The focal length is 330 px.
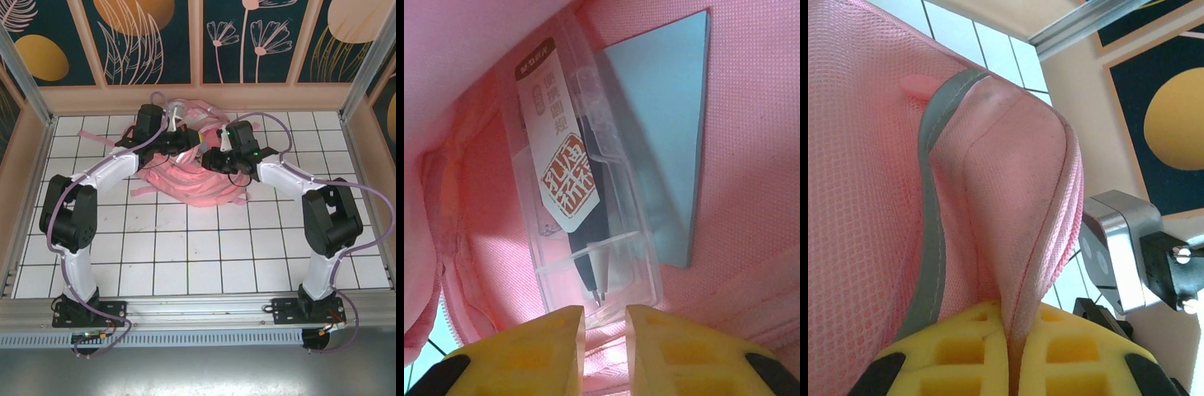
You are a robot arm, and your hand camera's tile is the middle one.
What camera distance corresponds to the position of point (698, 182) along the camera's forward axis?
9.7 cm

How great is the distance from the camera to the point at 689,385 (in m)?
0.057

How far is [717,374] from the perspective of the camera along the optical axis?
0.057m

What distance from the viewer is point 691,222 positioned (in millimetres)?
97

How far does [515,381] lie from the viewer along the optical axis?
0.187 feet

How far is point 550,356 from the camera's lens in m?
0.065

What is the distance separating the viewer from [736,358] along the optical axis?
60mm

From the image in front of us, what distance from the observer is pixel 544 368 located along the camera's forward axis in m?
0.060

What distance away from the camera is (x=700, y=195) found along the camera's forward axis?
0.318ft
